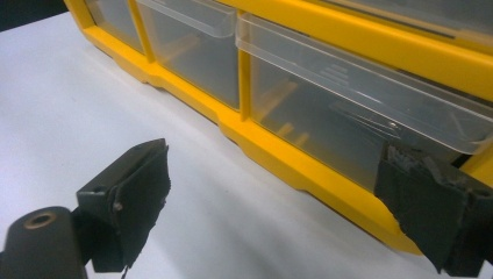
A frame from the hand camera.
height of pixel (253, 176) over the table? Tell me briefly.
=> Relative to the table, the height of pixel (253, 176) is 0.000 m.
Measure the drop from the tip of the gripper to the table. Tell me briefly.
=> The fingertips are 0.072 m off the table.
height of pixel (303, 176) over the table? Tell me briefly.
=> Measured up from the table, pixel (303, 176) is at 0.022 m.
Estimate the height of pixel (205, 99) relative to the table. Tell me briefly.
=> Relative to the table, the height of pixel (205, 99) is 0.024 m.
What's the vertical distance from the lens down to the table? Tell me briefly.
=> The camera is 0.162 m above the table.
